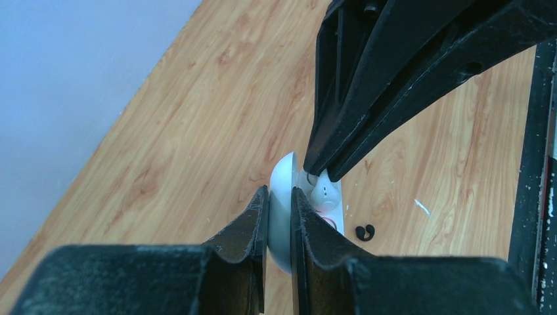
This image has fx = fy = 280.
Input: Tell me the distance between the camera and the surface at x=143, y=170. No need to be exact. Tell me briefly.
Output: Depth: 52 cm.
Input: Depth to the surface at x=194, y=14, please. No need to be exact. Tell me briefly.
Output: Looks like 68 cm.
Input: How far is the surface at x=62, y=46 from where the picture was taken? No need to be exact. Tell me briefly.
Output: Maybe 46 cm.
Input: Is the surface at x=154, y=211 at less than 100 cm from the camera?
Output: Yes
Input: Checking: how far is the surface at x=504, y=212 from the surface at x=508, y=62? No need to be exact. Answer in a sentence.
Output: It comes to 27 cm.
